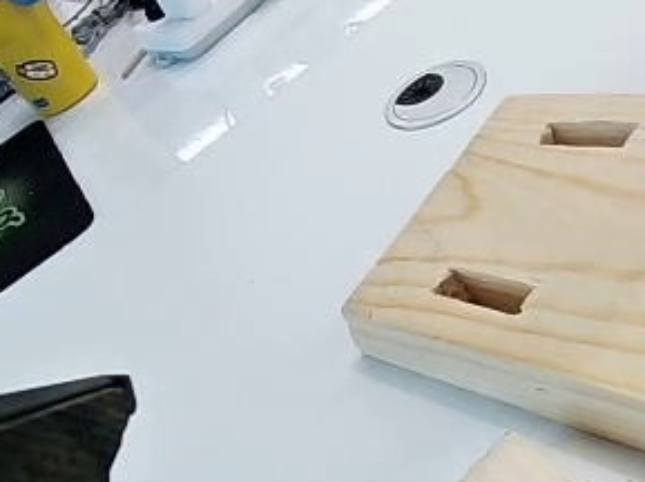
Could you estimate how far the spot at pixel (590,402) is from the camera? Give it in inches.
7.2 inches or so.
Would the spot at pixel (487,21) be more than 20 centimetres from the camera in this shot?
Yes.
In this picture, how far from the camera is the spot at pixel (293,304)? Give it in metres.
It's about 0.313 metres away.
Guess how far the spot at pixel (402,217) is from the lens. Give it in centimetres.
Maybe 32.3 centimetres.
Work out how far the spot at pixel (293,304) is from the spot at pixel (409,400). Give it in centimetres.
9.1 centimetres or so.
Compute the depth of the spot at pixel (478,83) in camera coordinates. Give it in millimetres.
376 millimetres, roughly.
